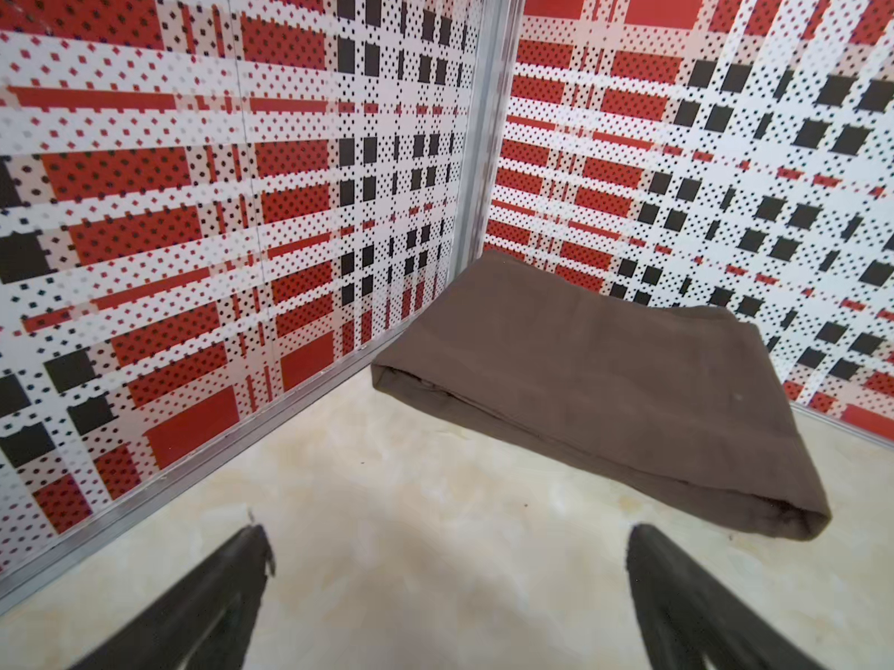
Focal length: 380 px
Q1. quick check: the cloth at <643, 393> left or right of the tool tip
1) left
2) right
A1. 2

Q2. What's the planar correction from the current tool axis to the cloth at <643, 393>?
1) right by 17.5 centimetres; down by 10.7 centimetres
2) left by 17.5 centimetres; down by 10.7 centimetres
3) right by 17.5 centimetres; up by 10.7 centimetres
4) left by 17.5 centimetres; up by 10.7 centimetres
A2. 1

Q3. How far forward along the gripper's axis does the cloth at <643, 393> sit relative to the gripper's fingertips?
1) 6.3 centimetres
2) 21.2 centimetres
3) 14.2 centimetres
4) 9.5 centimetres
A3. 2

